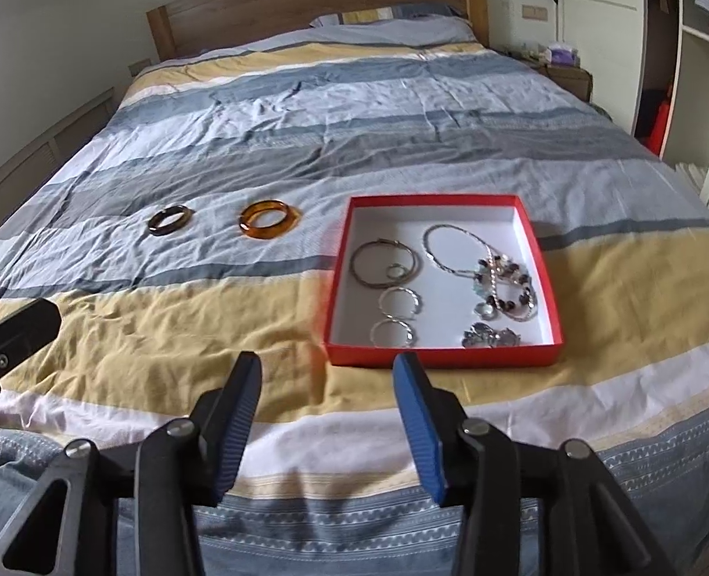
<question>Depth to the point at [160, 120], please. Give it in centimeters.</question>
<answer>95.6 cm</answer>
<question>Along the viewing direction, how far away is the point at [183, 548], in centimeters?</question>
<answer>4.5 cm</answer>
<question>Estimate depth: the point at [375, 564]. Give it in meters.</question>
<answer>0.189 m</answer>
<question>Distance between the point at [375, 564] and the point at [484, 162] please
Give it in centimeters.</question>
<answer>51.7 cm</answer>
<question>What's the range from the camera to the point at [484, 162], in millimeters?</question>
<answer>494 mm</answer>
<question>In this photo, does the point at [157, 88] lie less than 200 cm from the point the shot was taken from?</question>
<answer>yes</answer>
